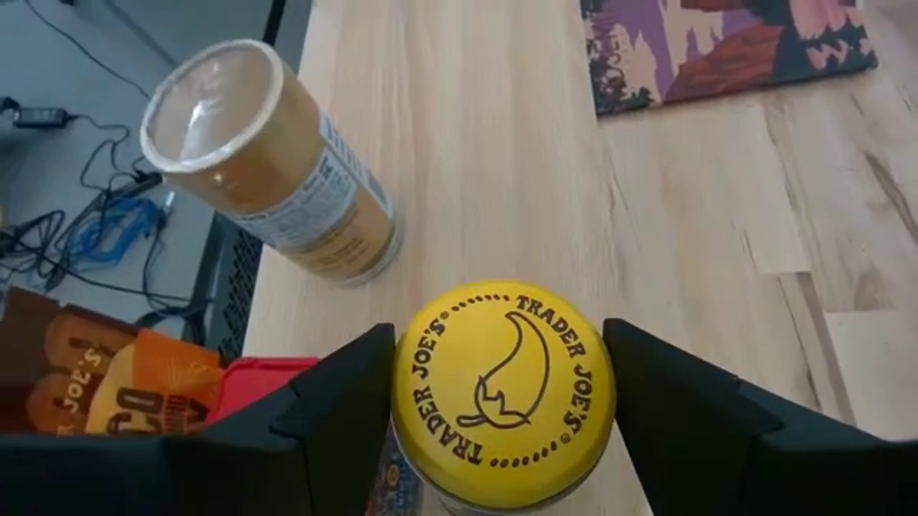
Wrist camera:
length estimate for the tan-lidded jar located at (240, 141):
12 centimeters
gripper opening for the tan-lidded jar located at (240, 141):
5 centimeters
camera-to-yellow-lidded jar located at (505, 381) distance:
9 centimeters
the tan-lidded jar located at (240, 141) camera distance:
15 centimeters
